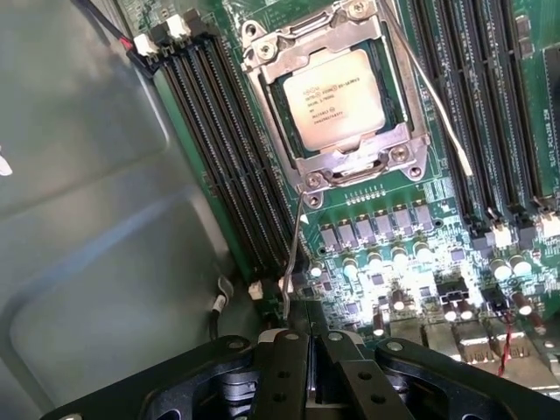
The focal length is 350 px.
camera depth of the grey case wall at (79, 220)	0.130 metres
the grey case wall at (79, 220)–the point at (224, 24) distance	0.119 metres
camera-to-cpu at (334, 98) distance	0.169 metres
the point at (435, 101) distance to camera	0.160 metres
farther of the point at (326, 269) and the point at (546, 116)	The point at (326, 269)
closer to camera (the point at (224, 24) vs the point at (52, 350))	The point at (52, 350)
the point at (528, 263) depth	0.178 metres
